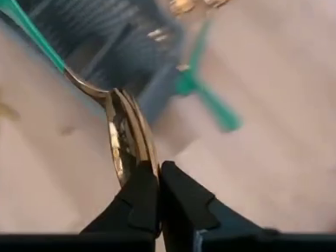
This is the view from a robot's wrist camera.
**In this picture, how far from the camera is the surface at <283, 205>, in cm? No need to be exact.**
It's 36 cm away.

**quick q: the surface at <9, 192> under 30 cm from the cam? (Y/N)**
N.

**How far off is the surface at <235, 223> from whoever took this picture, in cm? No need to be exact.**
6 cm or so.

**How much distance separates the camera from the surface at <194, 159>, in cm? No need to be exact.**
I'd estimate 37 cm.

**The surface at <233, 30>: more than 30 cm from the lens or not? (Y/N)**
Y.

